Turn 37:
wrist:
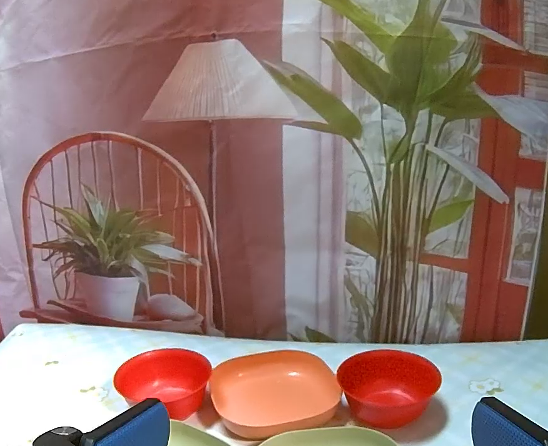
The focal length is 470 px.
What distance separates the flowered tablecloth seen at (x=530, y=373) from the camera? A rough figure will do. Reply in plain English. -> The z-distance from the camera to the flowered tablecloth seen at (x=530, y=373) is 0.55 m.
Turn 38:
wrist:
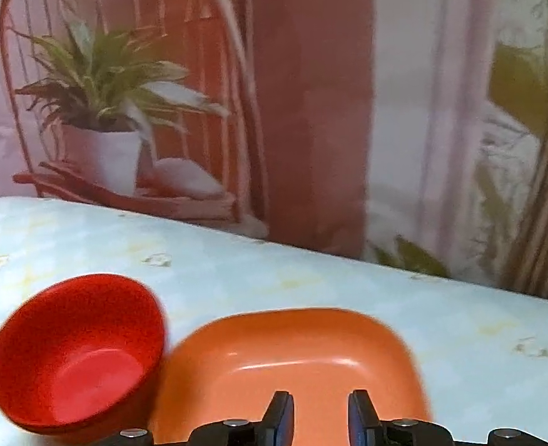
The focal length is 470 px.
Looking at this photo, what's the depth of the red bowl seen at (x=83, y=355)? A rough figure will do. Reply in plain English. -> In this image, the depth of the red bowl seen at (x=83, y=355) is roughly 0.30 m.
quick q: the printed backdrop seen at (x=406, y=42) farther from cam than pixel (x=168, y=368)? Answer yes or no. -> Yes.
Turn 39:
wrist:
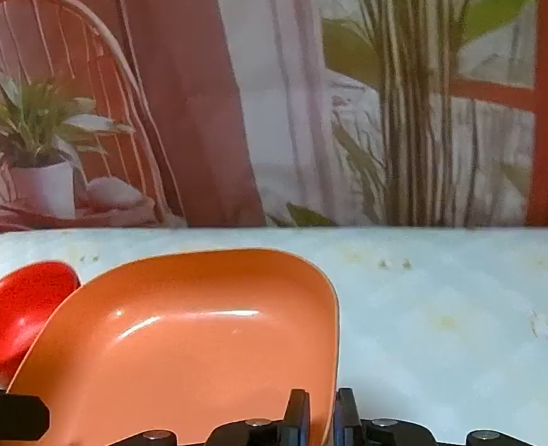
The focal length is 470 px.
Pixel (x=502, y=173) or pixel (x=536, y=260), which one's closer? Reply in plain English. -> Comparing pixel (x=536, y=260) with pixel (x=502, y=173), the nearer to the camera is pixel (x=536, y=260).
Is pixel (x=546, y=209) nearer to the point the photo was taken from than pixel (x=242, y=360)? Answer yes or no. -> No.
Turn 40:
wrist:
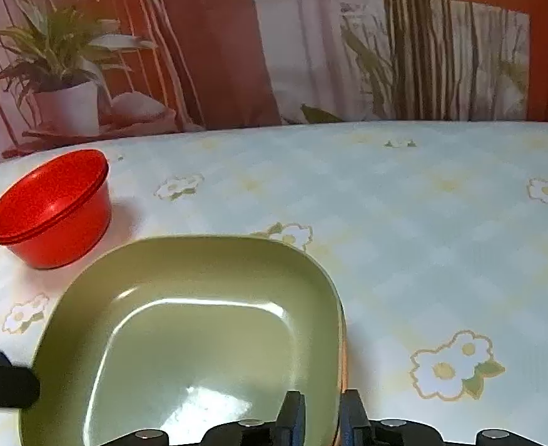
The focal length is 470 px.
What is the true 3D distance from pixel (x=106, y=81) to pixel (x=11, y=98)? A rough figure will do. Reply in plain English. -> Measured in 3D, the distance from pixel (x=106, y=81) to pixel (x=11, y=98) is 0.24 m.
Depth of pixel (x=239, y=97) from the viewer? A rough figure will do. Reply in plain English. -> From where the picture was taken, pixel (x=239, y=97) is about 0.58 m away.
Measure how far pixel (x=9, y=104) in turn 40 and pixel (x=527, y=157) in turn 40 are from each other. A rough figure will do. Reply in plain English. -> Taking depth into account, pixel (x=9, y=104) in turn 40 and pixel (x=527, y=157) in turn 40 are 0.80 m apart.
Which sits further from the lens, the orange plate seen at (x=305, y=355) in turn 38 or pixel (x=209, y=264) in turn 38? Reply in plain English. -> Between pixel (x=209, y=264) in turn 38 and the orange plate seen at (x=305, y=355) in turn 38, the more distant from the lens is pixel (x=209, y=264) in turn 38.
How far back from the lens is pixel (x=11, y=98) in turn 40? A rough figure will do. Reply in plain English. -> The scene depth at pixel (x=11, y=98) in turn 40 is 0.71 m.
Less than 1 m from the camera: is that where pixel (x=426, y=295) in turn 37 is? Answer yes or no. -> Yes.
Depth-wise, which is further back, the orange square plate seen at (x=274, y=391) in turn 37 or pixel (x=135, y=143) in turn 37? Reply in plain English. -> Comparing the orange square plate seen at (x=274, y=391) in turn 37 with pixel (x=135, y=143) in turn 37, the object at greater depth is pixel (x=135, y=143) in turn 37.
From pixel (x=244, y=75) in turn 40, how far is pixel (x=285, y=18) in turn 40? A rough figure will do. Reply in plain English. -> Measured point to point, pixel (x=244, y=75) in turn 40 and pixel (x=285, y=18) in turn 40 are 0.09 m apart.
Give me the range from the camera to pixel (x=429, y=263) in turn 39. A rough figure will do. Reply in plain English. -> The distance between the lens and pixel (x=429, y=263) in turn 39 is 0.36 m.
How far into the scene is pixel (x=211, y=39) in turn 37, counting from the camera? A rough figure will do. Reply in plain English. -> The camera is separated from pixel (x=211, y=39) in turn 37 by 0.68 m.
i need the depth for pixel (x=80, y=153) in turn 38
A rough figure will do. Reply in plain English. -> The distance from the camera to pixel (x=80, y=153) in turn 38 is 0.59 m.
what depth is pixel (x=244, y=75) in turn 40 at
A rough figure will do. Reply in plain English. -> Pixel (x=244, y=75) in turn 40 lies at roughly 0.56 m from the camera.
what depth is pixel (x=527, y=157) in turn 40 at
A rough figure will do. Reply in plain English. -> The distance between the camera and pixel (x=527, y=157) in turn 40 comes out to 0.34 m.
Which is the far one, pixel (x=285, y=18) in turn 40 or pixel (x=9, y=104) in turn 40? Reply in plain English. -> Of pixel (x=285, y=18) in turn 40 and pixel (x=9, y=104) in turn 40, the more distant from the viewpoint is pixel (x=9, y=104) in turn 40.
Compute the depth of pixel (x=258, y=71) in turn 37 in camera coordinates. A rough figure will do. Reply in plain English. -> Looking through the camera, pixel (x=258, y=71) in turn 37 is about 0.68 m away.
